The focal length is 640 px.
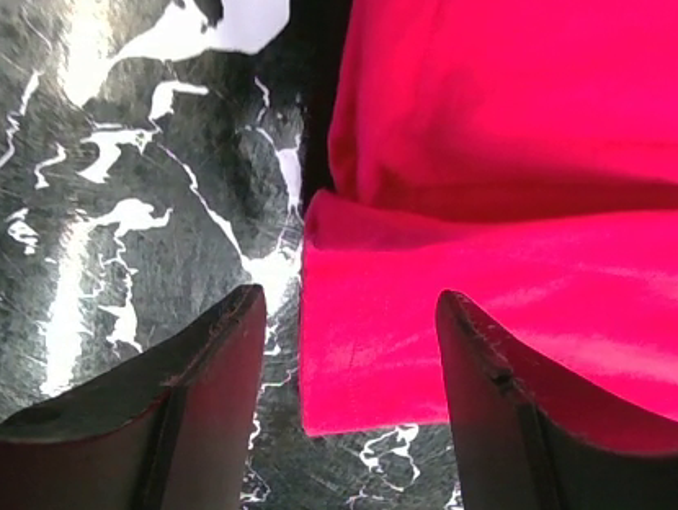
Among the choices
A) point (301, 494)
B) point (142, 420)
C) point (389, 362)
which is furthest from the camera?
point (301, 494)

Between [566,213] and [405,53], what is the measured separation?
57mm

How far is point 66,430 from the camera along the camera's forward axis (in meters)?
0.067

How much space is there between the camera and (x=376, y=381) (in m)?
0.177

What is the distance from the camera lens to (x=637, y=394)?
193mm

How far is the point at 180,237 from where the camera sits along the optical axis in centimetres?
15.7

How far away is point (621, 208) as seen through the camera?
14.7 cm

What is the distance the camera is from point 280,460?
233mm

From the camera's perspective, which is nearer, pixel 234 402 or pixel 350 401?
pixel 234 402

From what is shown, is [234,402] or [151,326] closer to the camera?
[234,402]

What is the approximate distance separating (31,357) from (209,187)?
0.081 m

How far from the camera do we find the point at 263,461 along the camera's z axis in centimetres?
23.2

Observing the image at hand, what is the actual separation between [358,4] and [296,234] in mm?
63

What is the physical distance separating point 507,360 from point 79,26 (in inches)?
3.87

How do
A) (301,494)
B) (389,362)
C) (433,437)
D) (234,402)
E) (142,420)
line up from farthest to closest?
1. (301,494)
2. (433,437)
3. (389,362)
4. (234,402)
5. (142,420)

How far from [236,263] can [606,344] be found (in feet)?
0.339

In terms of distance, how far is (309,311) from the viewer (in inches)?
6.28

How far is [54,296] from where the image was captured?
168mm

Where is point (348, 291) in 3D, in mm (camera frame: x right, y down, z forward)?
(2, 9, 154)

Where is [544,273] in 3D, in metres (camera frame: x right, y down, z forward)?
(0.050, 0.005, 0.154)

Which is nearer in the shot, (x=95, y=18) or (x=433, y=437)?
(x=95, y=18)

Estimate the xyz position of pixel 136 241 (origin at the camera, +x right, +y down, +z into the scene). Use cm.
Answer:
(-4.9, -0.3, 15.7)

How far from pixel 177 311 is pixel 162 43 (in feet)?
0.254
